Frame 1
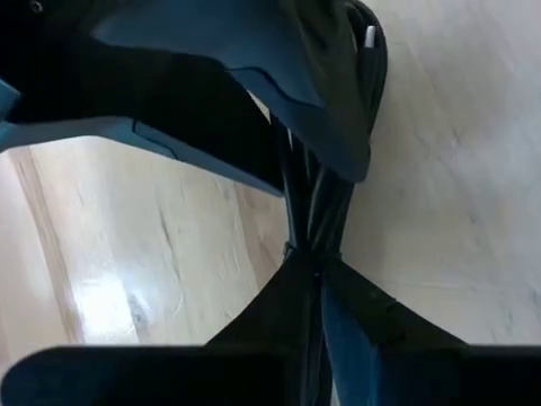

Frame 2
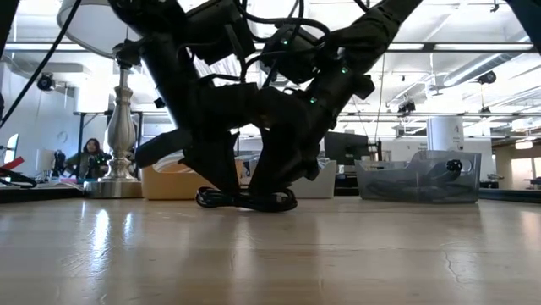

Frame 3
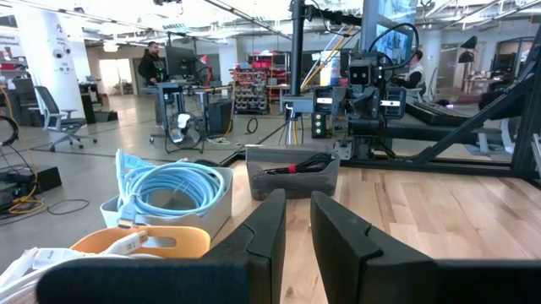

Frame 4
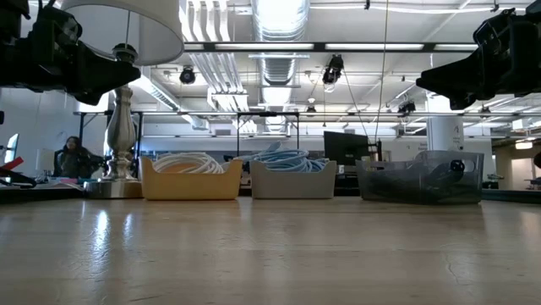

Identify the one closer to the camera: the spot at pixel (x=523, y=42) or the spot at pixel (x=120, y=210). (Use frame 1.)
spot at pixel (x=523, y=42)
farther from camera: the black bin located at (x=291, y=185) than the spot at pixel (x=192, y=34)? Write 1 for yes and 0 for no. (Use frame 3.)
0
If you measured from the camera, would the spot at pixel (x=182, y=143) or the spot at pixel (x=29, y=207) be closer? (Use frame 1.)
spot at pixel (x=182, y=143)
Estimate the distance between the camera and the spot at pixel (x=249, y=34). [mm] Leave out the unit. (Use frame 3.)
4264
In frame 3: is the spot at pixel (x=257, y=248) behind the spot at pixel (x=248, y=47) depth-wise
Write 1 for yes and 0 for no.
0
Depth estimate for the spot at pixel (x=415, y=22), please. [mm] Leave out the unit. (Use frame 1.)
115
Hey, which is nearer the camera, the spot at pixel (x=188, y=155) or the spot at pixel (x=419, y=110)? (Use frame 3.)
spot at pixel (x=419, y=110)
